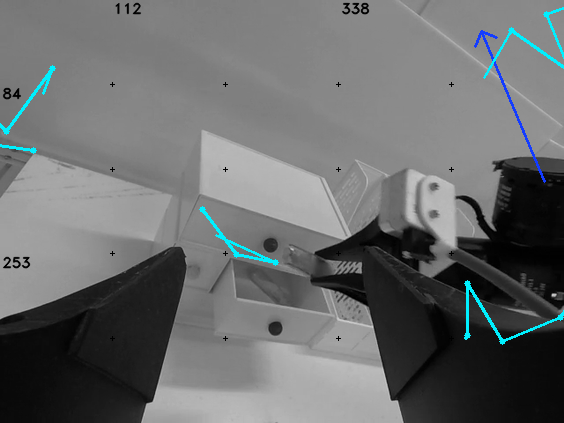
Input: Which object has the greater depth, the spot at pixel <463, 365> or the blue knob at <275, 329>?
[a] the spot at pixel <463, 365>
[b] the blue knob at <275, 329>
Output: [b]
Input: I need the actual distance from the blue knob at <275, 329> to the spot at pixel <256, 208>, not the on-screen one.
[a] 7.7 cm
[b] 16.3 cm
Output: [b]
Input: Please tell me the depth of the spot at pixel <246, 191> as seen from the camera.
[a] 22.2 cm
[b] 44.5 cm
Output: [b]
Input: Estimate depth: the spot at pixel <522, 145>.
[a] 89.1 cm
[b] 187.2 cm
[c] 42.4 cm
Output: [a]
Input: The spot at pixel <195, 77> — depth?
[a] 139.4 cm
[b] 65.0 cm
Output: [b]
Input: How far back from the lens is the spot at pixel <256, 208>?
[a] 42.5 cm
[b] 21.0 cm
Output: [a]
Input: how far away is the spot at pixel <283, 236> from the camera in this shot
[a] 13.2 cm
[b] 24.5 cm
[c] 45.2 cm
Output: [c]
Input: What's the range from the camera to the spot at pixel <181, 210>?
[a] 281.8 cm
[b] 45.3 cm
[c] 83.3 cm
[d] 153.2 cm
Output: [b]
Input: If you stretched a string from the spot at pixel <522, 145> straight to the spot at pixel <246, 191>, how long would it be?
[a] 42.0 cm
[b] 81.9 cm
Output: [b]
